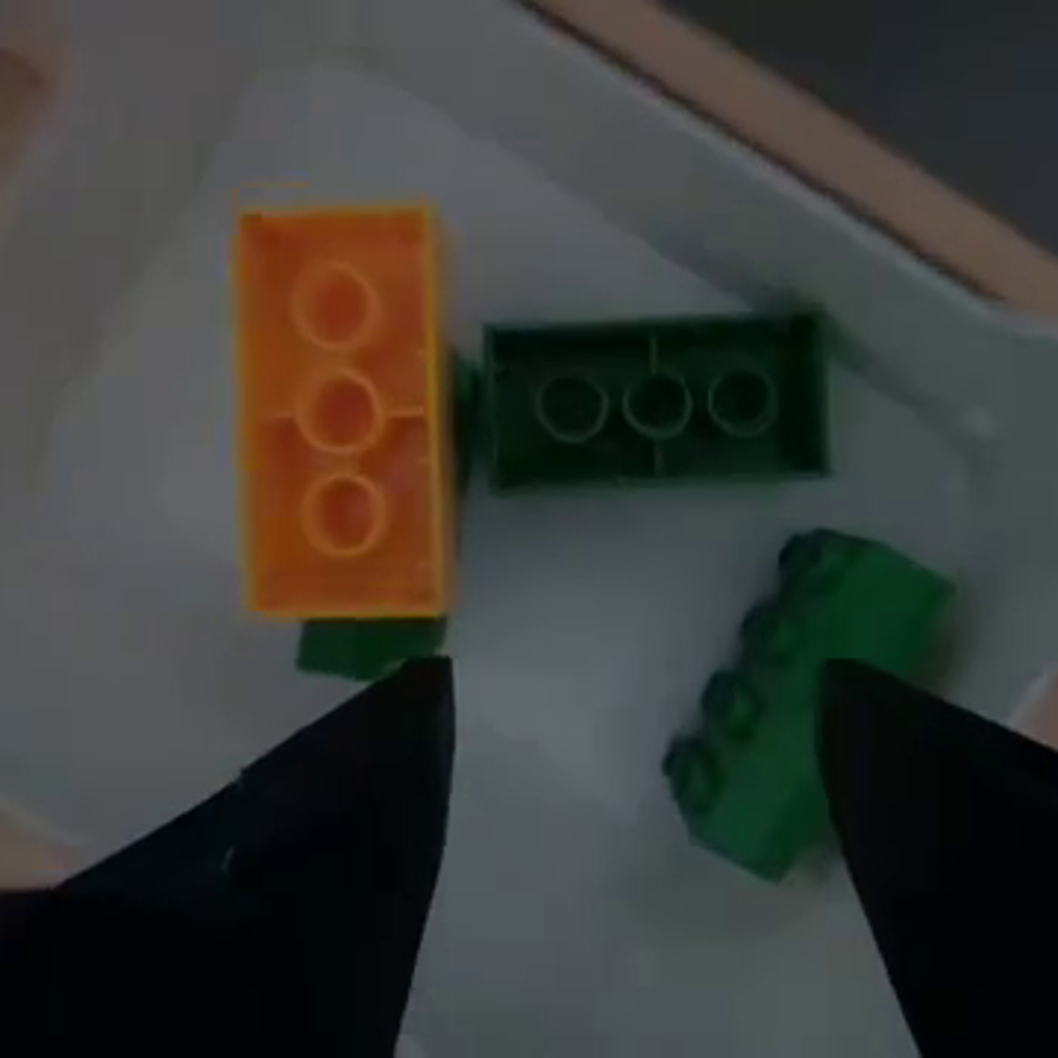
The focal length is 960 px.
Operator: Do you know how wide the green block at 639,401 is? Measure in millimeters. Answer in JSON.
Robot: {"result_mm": 30}
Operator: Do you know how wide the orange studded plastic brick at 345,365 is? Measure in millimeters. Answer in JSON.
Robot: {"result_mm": 33}
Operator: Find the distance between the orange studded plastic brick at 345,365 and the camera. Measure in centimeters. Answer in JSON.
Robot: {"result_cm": 14.7}
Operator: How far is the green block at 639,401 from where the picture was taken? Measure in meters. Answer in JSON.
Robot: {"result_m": 0.181}
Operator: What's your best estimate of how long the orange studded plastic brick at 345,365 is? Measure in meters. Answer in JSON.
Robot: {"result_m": 0.063}
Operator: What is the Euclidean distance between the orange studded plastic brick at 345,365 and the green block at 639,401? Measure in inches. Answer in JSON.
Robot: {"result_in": 2.3}
